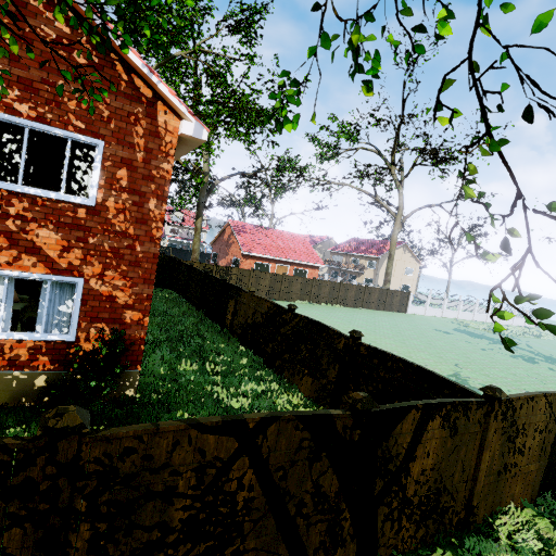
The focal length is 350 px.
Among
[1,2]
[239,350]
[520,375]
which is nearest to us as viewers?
[1,2]

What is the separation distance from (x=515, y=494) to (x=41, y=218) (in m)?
10.9

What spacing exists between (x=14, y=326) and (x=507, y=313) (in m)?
11.1

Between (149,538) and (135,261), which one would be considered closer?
(149,538)

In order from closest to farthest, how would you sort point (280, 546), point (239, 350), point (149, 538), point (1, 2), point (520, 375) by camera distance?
point (149, 538) < point (280, 546) < point (1, 2) < point (239, 350) < point (520, 375)

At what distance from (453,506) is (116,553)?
5315 millimetres

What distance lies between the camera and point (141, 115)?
7589mm

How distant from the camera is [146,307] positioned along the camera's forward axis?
27.1 ft

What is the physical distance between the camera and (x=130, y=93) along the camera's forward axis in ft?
24.3

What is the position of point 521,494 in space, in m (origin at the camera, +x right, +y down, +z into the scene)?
(4.79, 4.26, 7.11)

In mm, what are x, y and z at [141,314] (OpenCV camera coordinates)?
(-3268, 866, 8245)

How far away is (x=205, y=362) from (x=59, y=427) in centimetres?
923

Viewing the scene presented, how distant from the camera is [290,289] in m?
31.7

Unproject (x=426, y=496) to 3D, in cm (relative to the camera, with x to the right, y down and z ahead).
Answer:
(227, 336, 551)

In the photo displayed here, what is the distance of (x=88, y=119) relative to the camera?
7.11 metres

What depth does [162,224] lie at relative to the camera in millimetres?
8159

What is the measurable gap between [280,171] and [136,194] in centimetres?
3434

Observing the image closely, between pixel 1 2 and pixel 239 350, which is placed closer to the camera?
pixel 1 2

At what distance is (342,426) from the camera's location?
14.6 ft

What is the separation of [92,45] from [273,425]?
8.06 meters

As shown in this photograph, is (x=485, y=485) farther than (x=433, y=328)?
No

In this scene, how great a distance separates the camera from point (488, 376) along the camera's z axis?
17.6 meters

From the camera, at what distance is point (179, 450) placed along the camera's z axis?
11.2 ft
